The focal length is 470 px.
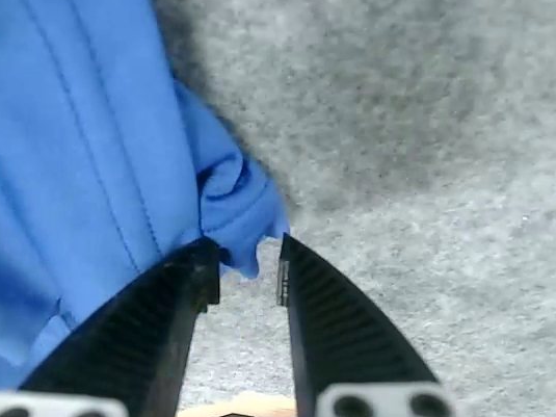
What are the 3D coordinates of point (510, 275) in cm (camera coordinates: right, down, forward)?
(7.7, 2.2, 16.2)

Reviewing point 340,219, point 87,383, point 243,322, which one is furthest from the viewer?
point 243,322

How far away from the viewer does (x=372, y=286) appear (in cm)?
16.5

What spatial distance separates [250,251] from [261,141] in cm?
3.4

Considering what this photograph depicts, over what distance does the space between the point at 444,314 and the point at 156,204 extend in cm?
11.7

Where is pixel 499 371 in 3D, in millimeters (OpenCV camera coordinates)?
(96, 71, 216)

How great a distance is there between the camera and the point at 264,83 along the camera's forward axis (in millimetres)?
104

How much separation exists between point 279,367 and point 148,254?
0.102 m

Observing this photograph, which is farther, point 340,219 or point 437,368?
point 437,368

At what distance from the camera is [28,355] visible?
156 mm

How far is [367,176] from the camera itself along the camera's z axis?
12.7cm

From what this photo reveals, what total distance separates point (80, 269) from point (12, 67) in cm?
6.3

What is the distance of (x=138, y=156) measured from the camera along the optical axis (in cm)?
11.0

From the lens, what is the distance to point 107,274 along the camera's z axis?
13.7 cm

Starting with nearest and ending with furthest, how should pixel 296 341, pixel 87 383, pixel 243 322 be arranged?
pixel 87 383, pixel 296 341, pixel 243 322

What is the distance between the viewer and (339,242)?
5.79 inches

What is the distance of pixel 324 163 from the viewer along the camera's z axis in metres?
0.123

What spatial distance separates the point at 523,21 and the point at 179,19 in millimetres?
69

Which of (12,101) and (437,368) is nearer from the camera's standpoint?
(12,101)

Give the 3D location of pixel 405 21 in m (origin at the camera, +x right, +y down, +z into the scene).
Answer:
(0.026, -0.038, 0.095)

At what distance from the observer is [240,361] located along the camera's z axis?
203 mm

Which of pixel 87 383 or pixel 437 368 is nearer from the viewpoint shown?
pixel 87 383

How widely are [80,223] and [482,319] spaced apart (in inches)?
5.76
